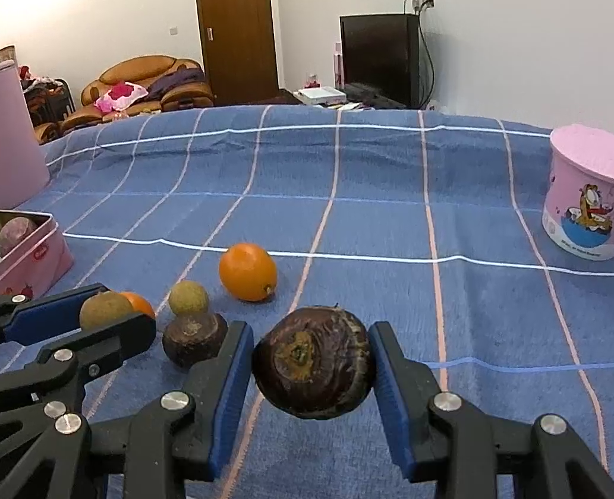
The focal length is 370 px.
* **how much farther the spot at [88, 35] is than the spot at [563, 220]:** 2891 mm
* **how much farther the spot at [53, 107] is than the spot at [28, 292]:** 2747 mm
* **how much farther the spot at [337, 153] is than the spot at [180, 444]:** 300 mm
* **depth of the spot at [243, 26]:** 3729 mm
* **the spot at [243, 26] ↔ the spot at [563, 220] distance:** 4474 mm
